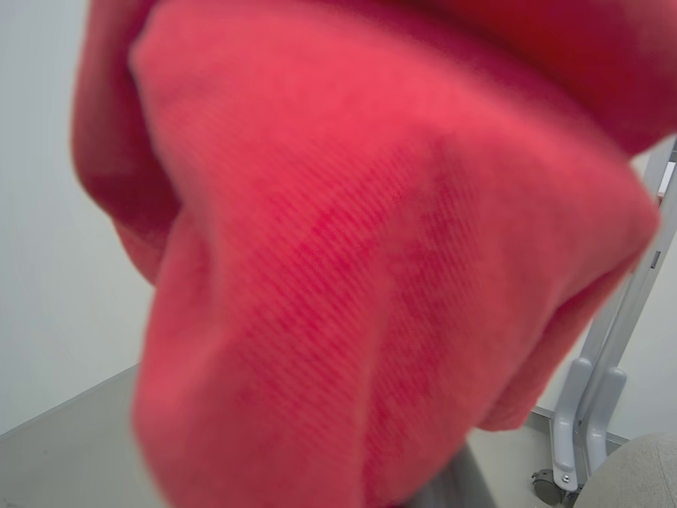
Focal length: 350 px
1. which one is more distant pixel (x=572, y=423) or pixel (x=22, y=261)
pixel (x=572, y=423)
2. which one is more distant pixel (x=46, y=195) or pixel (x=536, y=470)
pixel (x=536, y=470)
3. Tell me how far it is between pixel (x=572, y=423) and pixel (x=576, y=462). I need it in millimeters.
90
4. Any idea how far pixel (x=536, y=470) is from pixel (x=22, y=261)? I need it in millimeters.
1067
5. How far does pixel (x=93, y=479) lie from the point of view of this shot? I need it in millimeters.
626
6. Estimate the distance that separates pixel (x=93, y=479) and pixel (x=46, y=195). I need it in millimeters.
524
